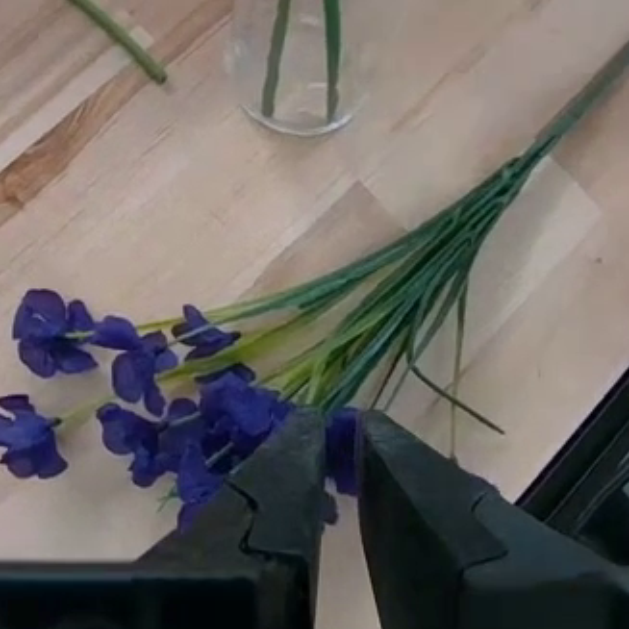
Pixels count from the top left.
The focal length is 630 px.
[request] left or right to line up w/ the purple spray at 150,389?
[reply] left
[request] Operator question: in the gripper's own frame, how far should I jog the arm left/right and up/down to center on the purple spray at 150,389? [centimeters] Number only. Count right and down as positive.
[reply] [-5.3, 2.7]
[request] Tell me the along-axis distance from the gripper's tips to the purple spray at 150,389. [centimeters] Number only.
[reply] 7.8
